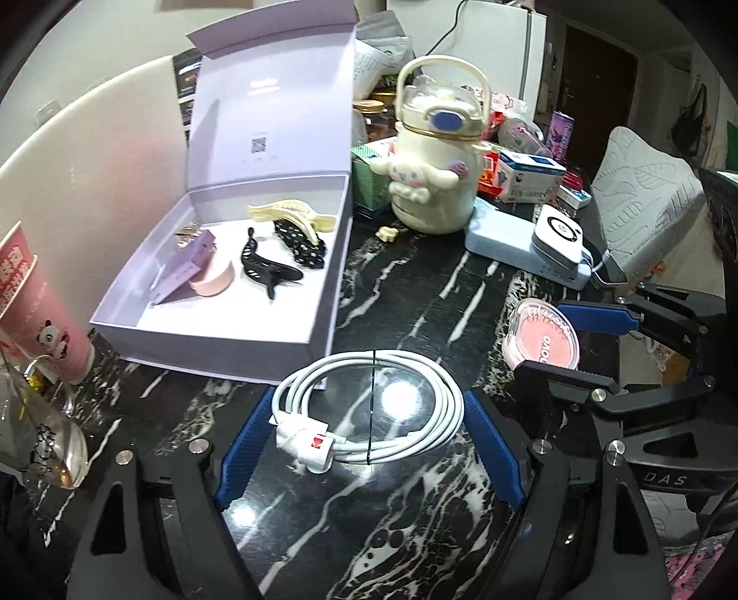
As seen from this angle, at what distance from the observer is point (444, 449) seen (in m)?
0.17

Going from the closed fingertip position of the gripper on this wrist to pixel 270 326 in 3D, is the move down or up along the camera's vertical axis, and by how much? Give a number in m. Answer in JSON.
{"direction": "up", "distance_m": 0.023}

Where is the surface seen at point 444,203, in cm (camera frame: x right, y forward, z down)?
(7.8, 26.3, -11.0)

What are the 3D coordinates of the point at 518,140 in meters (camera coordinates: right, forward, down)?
(0.352, 0.501, -0.401)

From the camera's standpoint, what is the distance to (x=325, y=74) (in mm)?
245

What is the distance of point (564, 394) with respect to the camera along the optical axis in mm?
101

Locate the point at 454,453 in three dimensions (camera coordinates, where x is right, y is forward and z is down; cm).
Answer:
(5.7, 16.6, 9.4)

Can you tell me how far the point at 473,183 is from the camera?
0.837ft

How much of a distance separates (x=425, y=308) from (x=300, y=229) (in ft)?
0.49

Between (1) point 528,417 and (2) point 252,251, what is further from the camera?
(2) point 252,251

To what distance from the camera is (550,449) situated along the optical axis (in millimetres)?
67

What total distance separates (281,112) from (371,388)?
1.039 feet

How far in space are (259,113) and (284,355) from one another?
0.30 metres

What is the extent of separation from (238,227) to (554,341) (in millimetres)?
356

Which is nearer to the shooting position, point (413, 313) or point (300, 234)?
point (413, 313)

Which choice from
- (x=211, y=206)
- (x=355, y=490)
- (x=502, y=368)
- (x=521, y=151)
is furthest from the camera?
(x=521, y=151)

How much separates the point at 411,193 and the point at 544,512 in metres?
0.26

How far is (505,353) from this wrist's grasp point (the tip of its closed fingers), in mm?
77

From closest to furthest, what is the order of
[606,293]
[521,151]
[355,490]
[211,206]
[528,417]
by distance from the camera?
[355,490]
[528,417]
[606,293]
[211,206]
[521,151]

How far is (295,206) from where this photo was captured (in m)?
0.28

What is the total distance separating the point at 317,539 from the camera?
131mm

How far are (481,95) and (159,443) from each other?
949mm

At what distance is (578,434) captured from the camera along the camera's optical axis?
162mm

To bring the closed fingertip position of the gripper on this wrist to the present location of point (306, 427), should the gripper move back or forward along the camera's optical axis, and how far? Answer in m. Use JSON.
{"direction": "back", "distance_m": 0.035}

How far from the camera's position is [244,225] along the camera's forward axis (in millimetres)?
329

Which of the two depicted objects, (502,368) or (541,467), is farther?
(502,368)

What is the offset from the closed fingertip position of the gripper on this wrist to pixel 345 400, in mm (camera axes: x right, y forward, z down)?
(-16, 62, 27)
